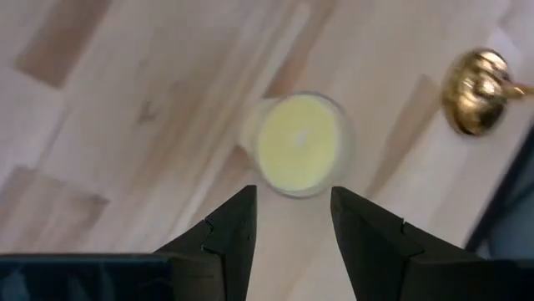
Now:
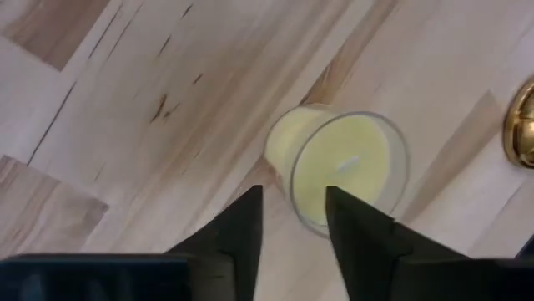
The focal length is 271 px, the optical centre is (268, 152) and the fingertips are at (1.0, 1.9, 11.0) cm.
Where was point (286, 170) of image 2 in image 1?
[251, 146]
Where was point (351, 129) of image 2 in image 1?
[299, 108]
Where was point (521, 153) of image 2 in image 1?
[463, 124]
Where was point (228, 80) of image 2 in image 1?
[201, 84]
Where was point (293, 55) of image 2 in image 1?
[252, 59]
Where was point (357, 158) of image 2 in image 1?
[307, 133]
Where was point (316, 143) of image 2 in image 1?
[271, 122]
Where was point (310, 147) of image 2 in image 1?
[267, 127]
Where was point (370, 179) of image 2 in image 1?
[322, 150]
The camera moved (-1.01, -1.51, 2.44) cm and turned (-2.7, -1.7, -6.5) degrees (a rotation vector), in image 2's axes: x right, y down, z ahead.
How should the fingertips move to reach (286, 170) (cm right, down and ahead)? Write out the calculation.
Match in image 1: (251, 146)
Lens distortion: small
With the camera's turn undone = (251, 146) rotated by (2.7, 1.7, 6.5) degrees = (261, 132)
Parallax in y = 132 - 170 = -38 px
Pixels from centre = 132 - 152 = -20 px
Depth = (focal length * move down - pixels from centre * move ahead) / parallax = (271 * (-1.51) - (-20) * 2.44) / (-38) = (-409.21 - (-48.8)) / (-38) = -360.41 / (-38) = 9.5 cm
Right of the camera = (x - centre x) * depth / focal length = (286 - 268) * 9.5 / 271 = 0.6 cm
Down from the camera = (y - centre y) * depth / focal length = (170 - 152) * 9.5 / 271 = 0.6 cm
From the fingertips = (right, down, depth) - fingertips = (0.6, 0.6, 9.5) - (1.0, 1.9, 11.0) = (-0.4, -1.3, -1.5) cm
Between the fingers? maybe
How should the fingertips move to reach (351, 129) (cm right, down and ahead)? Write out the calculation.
Match in image 1: (299, 108)
Lens distortion: small
With the camera's turn undone = (299, 108) rotated by (2.7, 1.7, 6.5) degrees = (313, 99)
Parallax in x = 313 - 351 = -38 px
Pixels from centre = 313 - 268 = 45 px
Depth = (focal length * move right - pixels from centre * move ahead) / parallax = (271 * (-1.01) - 45 * 2.44) / (-38) = (-273.71 - 109.8) / (-38) = -383.51 / (-38) = 10.1 cm
Right of the camera = (x - centre x) * depth / focal length = (351 - 268) * 10.1 / 271 = 3.1 cm
Down from the camera = (y - centre y) * depth / focal length = (129 - 152) * 10.1 / 271 = -0.9 cm
From the fingertips = (right, down, depth) - fingertips = (3.1, -0.9, 10.1) - (1.0, 1.9, 11.0) = (2.1, -2.8, -0.9) cm
Between the fingers? no
